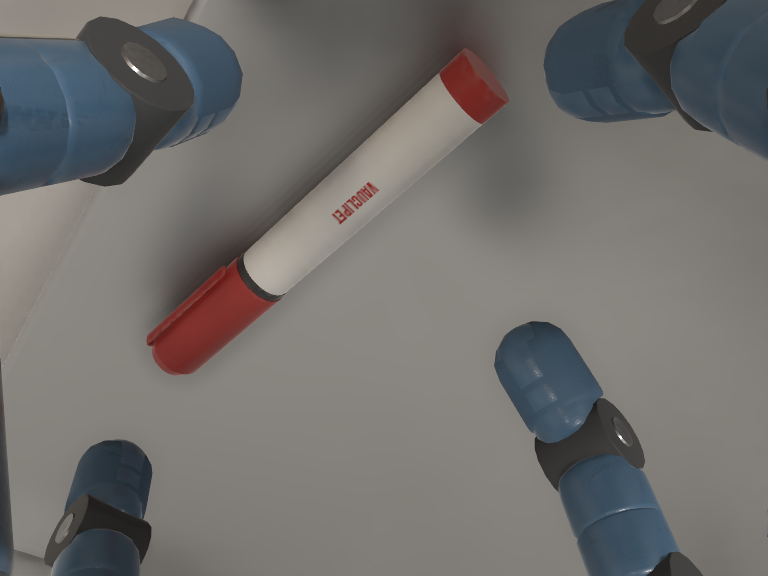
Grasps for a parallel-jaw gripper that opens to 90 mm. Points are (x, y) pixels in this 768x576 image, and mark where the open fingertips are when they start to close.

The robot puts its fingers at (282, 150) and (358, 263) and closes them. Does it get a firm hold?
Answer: Yes

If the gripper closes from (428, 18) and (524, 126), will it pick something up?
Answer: No

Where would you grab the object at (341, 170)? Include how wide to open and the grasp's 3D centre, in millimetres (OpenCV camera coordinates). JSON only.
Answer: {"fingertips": [[255, 183], [354, 263]], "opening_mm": 39, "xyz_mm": [-23, -18, 211]}

